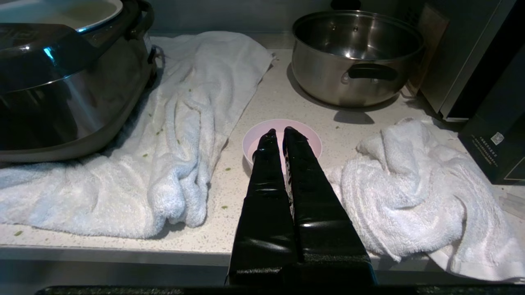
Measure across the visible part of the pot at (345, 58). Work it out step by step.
Real span ~ 22.8 cm
Opposite edges: (292, 56), (418, 61)
Span in the image = sqrt((418 - 292)**2 + (61 - 56)**2) = 126 px
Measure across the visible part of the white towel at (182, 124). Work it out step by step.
Real span ~ 53.5 cm
Opposite edges: (61, 230), (267, 51)
Span in the image = sqrt((267 - 61)**2 + (230 - 51)**2) = 273 px
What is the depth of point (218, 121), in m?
0.472
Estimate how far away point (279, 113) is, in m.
0.515
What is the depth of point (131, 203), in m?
0.363
